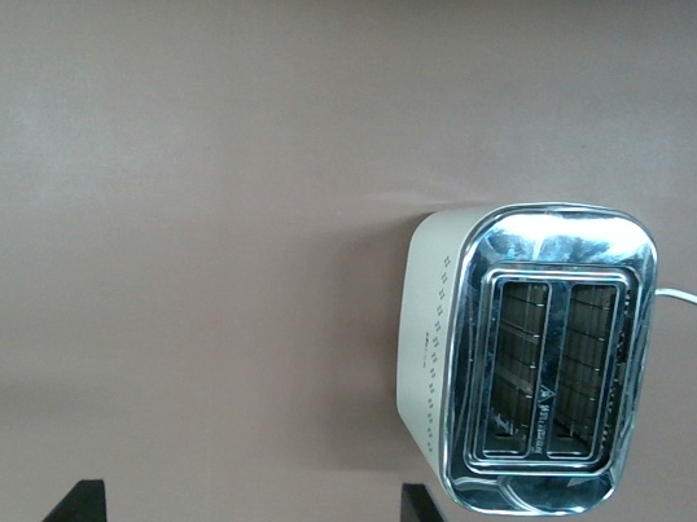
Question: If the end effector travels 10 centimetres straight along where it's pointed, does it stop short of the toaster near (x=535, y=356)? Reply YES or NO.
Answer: YES.

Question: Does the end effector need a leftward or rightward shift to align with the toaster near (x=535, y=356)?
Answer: Right.

